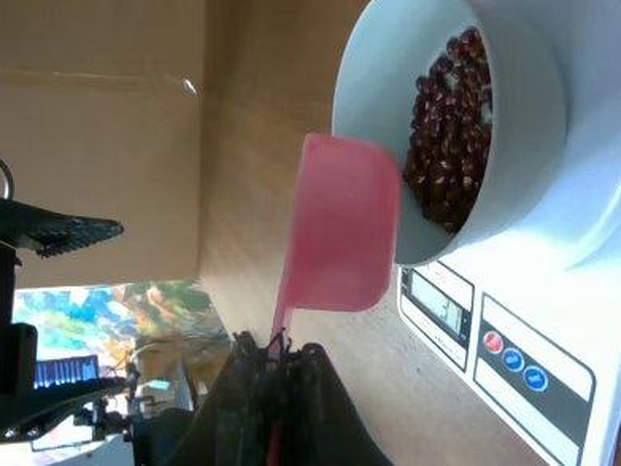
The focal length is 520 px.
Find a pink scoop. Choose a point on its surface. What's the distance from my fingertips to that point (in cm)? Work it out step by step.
Where the fingertips would meet: at (288, 368), depth: about 9.5 cm
Pink scoop: at (337, 269), depth: about 10.9 cm
Ahead = object depth - fingertip depth = 10.9 - 9.5 = 1.4 cm
Right of the fingertips: about 1.0 cm
Down from the fingertips: about -1.6 cm
Total distance = sqrt(ahead^2 + right^2 + down^2) = sqrt(1.4^2 + 1.0^2 + (-1.6)^2) = 2.3 cm
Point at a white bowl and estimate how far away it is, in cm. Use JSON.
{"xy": [423, 10], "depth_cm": 23.2}
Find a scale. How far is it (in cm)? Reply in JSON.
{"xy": [532, 307], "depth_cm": 23.1}
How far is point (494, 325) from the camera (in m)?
0.26
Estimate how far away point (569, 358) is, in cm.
21.4
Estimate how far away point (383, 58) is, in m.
0.26
